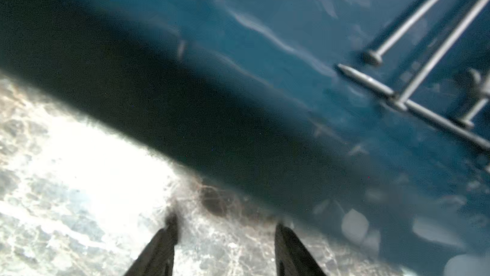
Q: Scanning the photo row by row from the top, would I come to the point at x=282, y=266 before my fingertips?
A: no
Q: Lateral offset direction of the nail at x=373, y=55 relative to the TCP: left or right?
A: right
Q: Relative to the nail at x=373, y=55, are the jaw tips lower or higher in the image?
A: lower
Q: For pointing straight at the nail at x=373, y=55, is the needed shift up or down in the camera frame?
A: up
